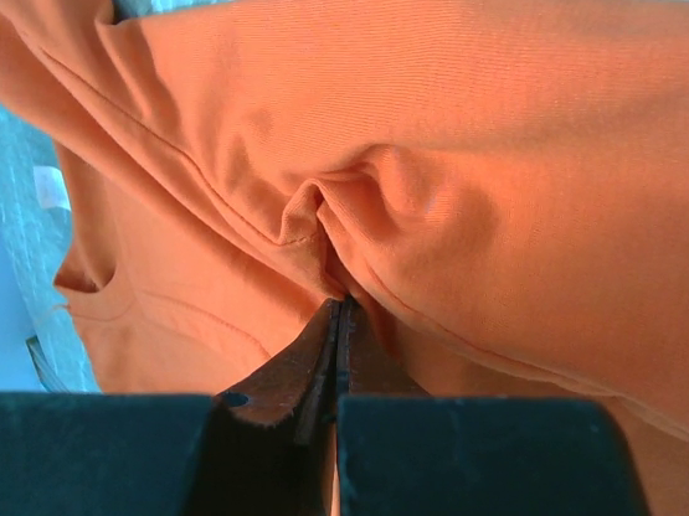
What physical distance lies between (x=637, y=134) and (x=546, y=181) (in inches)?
0.67

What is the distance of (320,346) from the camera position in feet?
0.340

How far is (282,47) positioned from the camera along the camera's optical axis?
12.2cm

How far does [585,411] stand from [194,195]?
6.01 inches

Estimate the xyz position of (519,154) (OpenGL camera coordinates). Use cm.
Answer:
(3.3, 1.9, -9.0)

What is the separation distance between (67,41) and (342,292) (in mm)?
131

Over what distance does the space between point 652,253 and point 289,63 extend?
0.091 metres

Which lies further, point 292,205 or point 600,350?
point 292,205

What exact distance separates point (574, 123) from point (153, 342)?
10.36 inches

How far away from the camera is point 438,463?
3.1 cm

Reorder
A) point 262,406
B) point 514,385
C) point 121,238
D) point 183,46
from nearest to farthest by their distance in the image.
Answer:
point 262,406 → point 514,385 → point 183,46 → point 121,238

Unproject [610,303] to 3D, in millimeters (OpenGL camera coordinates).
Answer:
(50, -9, -90)

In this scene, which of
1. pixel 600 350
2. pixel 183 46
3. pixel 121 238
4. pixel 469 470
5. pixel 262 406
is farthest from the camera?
pixel 121 238

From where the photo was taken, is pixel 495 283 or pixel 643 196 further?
pixel 495 283

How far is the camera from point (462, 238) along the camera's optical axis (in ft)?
0.337

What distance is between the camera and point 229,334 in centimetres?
20.5

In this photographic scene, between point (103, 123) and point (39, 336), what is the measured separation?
1.728 ft

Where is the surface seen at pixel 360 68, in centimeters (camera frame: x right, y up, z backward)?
(0.4, 4.2, -10.7)

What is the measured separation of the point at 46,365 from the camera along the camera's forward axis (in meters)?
0.636

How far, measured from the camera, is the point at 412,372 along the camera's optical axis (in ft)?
0.448

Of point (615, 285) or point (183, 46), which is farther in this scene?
point (183, 46)

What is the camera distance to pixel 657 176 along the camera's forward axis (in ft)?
0.255

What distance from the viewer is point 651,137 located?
76mm
